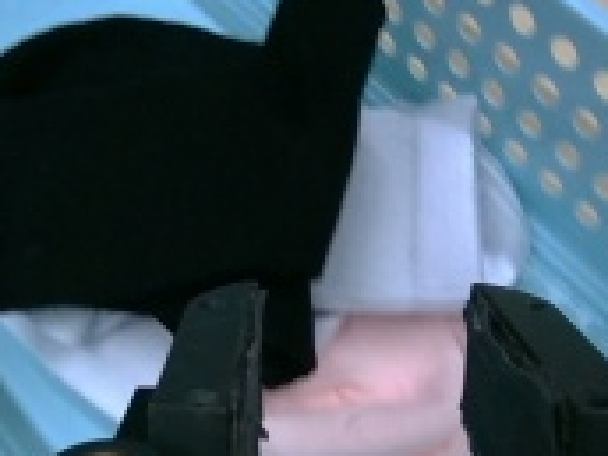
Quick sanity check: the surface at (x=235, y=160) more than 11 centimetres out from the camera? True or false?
true

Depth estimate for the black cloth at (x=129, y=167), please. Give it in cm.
The camera is 23.0 centimetres from the black cloth at (x=129, y=167).

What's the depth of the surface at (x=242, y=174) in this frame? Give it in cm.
Roughly 22.5 centimetres from the viewpoint.

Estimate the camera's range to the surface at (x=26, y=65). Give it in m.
The surface at (x=26, y=65) sits about 0.256 metres away.

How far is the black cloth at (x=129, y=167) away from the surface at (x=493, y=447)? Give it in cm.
Around 16.6 centimetres.

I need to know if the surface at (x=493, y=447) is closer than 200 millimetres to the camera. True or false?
true

